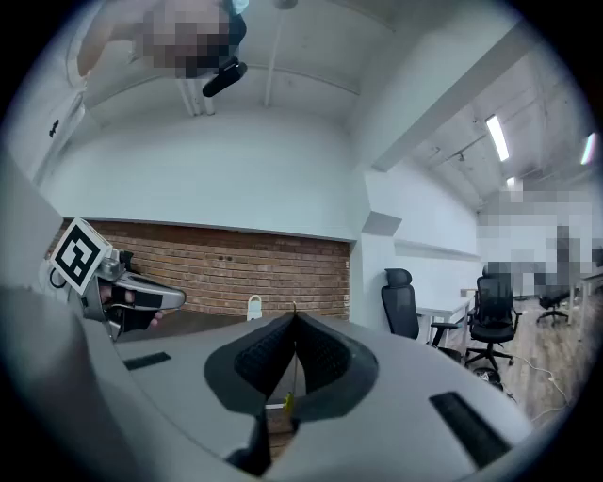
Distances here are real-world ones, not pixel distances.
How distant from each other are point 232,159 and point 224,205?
1.519ft

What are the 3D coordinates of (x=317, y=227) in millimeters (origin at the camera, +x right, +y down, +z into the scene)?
(148, -125, 1144)

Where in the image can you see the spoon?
[287, 401]

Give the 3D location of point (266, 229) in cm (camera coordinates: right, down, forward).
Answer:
(-24.9, -10.0, 103.6)

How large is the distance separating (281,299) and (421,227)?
188.1cm

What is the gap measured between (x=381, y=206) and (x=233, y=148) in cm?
142.8

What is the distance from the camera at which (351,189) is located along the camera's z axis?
51.25 inches

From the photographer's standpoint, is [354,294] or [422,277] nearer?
[354,294]

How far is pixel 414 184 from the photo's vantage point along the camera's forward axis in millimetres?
1698

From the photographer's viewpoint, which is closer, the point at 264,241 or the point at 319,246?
the point at 264,241

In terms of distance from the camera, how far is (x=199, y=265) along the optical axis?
38.42 inches

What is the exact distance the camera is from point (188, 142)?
1.007 metres

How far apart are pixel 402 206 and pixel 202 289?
2.213 m

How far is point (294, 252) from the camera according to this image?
1.192 m

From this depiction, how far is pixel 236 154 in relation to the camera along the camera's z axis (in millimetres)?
1103

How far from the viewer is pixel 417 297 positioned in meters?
1.439

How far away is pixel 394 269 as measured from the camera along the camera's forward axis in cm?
105.0

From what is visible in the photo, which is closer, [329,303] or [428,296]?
[329,303]
